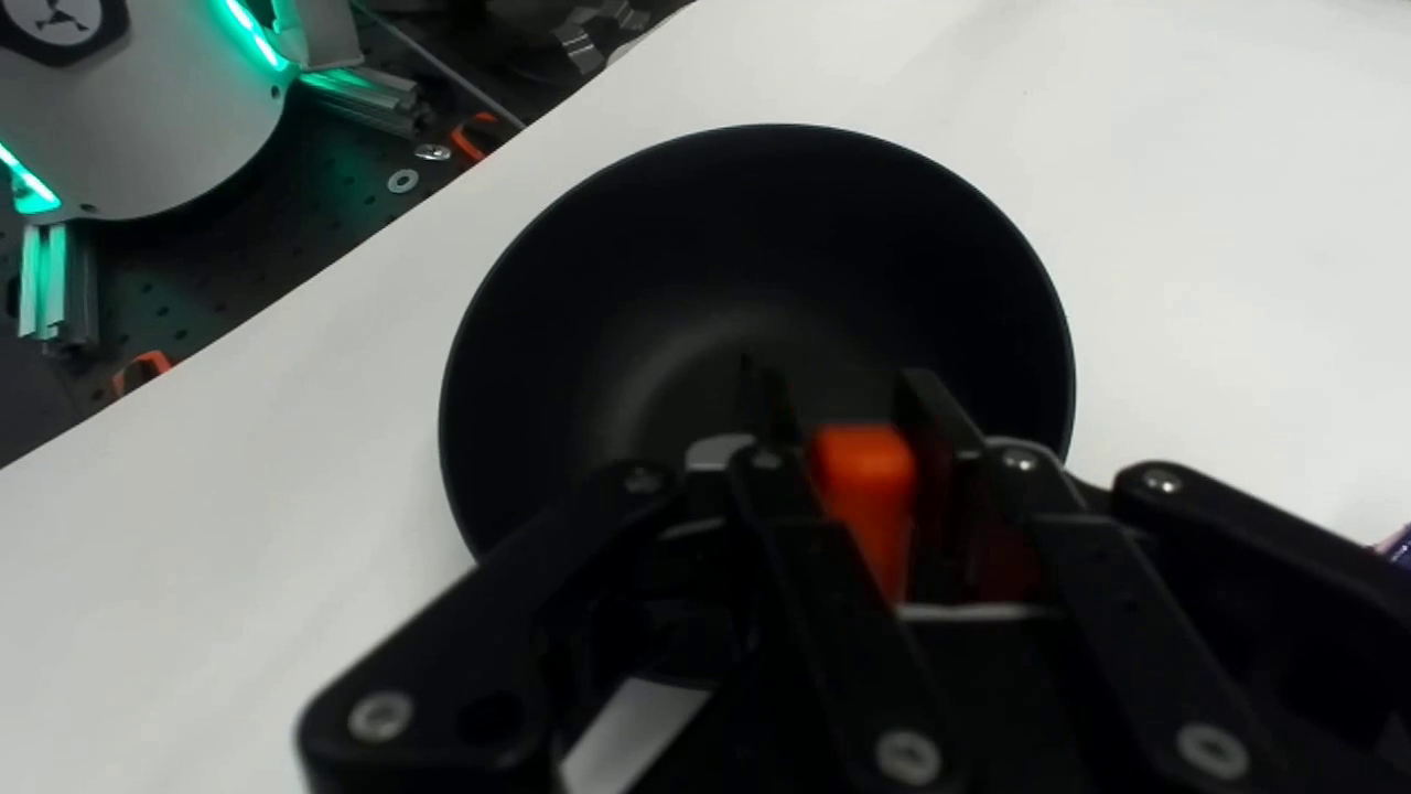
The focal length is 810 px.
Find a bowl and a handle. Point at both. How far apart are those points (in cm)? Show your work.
Bowl: at (761, 220), depth ~ 28.8 cm
Handle: at (865, 475), depth ~ 13.9 cm
Gap across the image ~ 7.8 cm
Depth gap = 28.8 - 13.9 = 14.9 cm
Total distance = sqrt(gap across the image**2 + depth gap**2) = sqrt(7.8**2 + 14.9**2) = 16.8 cm
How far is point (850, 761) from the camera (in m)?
0.066
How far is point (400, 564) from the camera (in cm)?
28.4
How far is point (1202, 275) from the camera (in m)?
0.303
